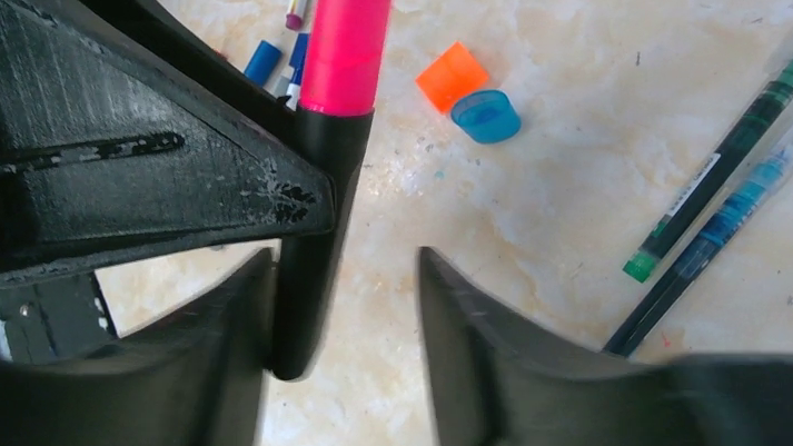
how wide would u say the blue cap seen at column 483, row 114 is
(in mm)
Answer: approx. 25 millimeters
